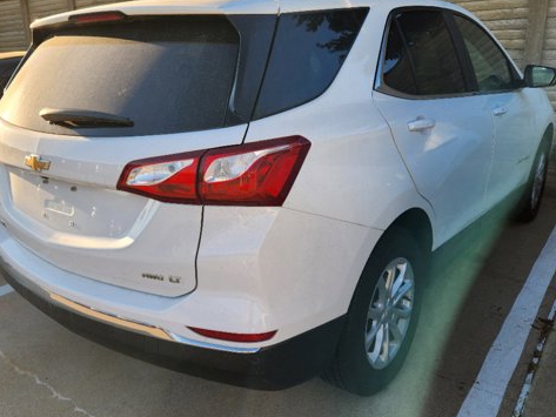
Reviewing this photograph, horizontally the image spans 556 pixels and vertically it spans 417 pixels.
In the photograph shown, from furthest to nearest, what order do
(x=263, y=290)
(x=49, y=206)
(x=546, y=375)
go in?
(x=546, y=375) > (x=49, y=206) > (x=263, y=290)

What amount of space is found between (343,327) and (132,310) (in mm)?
782

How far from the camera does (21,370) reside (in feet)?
8.99

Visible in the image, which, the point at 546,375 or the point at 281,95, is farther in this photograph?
the point at 546,375

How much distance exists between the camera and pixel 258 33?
191cm

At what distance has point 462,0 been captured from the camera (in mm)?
6816

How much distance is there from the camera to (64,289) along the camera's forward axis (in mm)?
2121

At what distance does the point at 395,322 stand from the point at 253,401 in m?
0.75

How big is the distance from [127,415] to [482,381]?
1.66 metres

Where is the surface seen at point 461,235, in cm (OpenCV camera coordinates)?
(101, 15, 303)

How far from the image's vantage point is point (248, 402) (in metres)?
2.52

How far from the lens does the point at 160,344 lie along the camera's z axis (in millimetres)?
1915

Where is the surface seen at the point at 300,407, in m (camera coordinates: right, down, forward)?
(0.10, 0.90, 2.48)

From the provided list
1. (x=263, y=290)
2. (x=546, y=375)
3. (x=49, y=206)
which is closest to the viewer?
(x=263, y=290)

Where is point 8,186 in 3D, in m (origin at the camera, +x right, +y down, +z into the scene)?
(-1.23, -0.10, 2.46)

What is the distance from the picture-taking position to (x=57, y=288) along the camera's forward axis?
7.05 feet

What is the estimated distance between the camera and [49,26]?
250 centimetres

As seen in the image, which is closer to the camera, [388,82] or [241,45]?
[241,45]

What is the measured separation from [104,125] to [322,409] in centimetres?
155

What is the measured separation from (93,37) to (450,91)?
1.77m

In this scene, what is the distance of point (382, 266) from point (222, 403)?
1.00 m

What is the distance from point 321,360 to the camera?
2.01 m

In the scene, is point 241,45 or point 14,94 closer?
point 241,45
